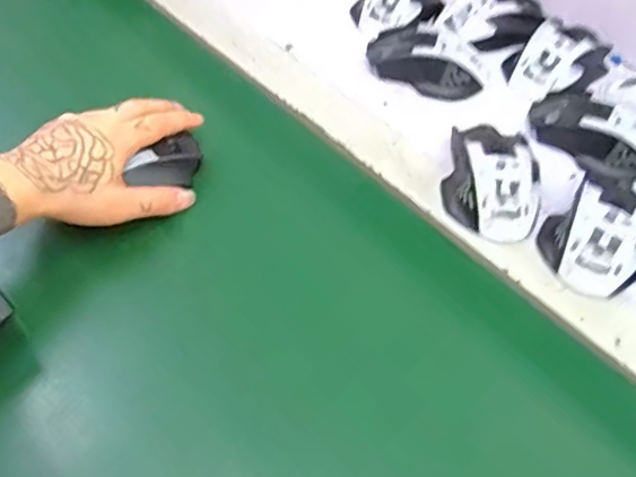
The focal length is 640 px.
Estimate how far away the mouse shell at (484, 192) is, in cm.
50.2
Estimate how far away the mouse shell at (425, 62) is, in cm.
59.1
